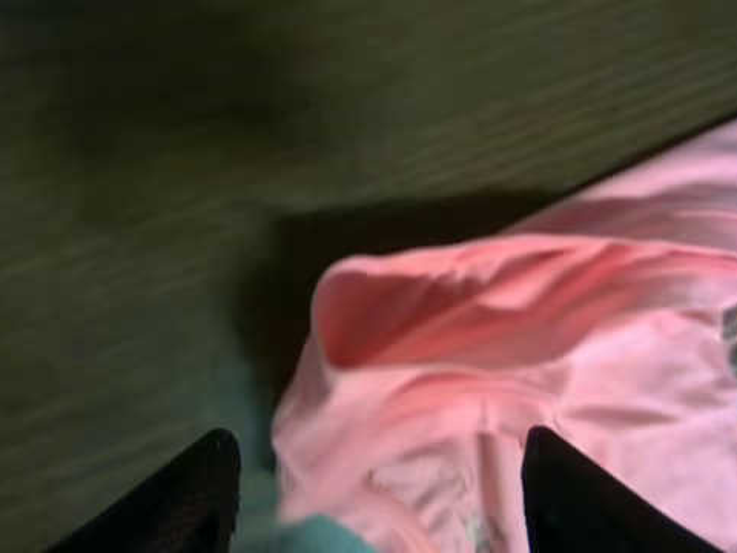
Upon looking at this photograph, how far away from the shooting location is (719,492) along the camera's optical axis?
23.6 cm

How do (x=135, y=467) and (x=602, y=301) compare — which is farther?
(x=602, y=301)

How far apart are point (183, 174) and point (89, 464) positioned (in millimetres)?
112

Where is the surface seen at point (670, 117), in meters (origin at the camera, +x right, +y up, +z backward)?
(0.128, 0.067, -0.208)

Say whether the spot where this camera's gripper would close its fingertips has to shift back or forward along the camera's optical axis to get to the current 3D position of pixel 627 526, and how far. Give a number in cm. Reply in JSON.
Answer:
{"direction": "back", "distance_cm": 3.8}

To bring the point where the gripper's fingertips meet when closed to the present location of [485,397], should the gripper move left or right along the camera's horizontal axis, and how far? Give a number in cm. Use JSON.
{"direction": "right", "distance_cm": 4.8}

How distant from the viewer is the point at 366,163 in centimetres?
18.8

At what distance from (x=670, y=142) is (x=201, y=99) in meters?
0.190

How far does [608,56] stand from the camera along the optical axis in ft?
0.657

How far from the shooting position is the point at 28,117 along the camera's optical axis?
6.55 inches

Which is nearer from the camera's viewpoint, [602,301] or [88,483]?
[88,483]

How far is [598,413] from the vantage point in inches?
8.62

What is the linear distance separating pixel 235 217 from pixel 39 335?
3.16 inches

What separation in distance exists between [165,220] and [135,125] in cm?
3.4

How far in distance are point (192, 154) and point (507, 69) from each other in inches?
4.87

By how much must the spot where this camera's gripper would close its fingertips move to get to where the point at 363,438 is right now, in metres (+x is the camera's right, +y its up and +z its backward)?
(-0.002, -0.028, -0.094)

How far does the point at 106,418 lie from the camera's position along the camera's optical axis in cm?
18.3

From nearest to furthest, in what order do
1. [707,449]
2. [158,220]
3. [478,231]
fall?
[158,220] → [478,231] → [707,449]

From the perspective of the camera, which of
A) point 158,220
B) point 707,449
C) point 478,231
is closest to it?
point 158,220

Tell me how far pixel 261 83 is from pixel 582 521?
0.545ft

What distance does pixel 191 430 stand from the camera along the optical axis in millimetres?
189

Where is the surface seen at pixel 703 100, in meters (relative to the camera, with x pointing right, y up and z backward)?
(0.143, 0.075, -0.210)

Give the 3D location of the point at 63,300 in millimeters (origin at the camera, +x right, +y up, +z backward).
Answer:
(-108, -8, -175)

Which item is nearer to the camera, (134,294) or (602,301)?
(134,294)

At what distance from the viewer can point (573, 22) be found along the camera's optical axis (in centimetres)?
19.6

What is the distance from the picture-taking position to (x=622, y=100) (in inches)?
8.02

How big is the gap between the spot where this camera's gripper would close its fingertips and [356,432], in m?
0.095
